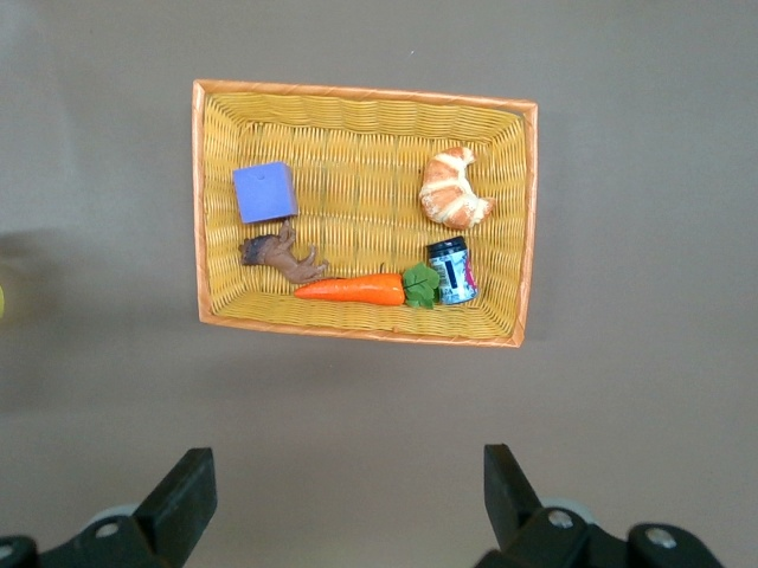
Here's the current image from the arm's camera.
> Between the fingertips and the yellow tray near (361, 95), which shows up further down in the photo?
The fingertips.
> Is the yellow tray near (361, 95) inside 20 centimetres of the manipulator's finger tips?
No.
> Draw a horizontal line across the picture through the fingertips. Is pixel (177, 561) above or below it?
Below.
